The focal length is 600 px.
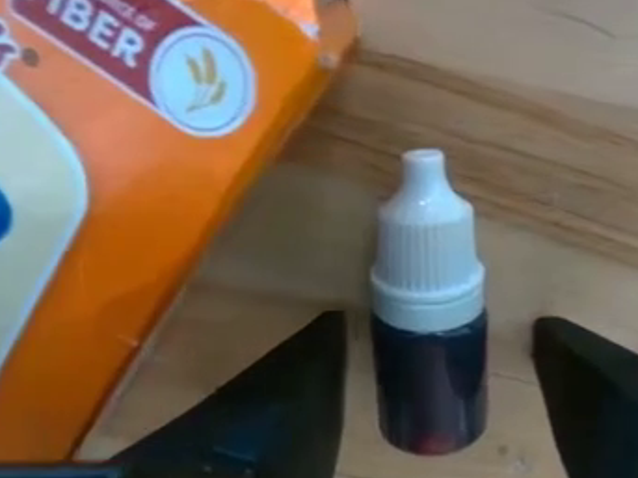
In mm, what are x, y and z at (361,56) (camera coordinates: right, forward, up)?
(7, 89, 27)

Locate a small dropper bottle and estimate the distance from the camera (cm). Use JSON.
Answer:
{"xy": [426, 341], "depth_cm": 8.6}

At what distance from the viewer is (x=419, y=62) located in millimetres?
88

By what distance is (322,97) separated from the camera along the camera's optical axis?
9.2 centimetres

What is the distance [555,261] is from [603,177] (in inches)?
0.63

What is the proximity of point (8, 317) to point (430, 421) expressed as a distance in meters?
0.059

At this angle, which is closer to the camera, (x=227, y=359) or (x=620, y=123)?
(x=620, y=123)

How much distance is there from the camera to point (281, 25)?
0.176 feet

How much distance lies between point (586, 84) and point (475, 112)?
17 millimetres

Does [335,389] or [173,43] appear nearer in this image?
[173,43]

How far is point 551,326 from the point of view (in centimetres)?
9.8

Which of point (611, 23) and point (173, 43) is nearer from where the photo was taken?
point (173, 43)

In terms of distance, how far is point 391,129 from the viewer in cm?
9.2

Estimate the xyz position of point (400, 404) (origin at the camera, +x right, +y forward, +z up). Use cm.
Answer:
(1.3, 9.2, -2.6)

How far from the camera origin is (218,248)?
0.348 feet

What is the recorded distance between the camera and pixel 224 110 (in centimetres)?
5.6

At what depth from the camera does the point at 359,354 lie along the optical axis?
0.362 ft
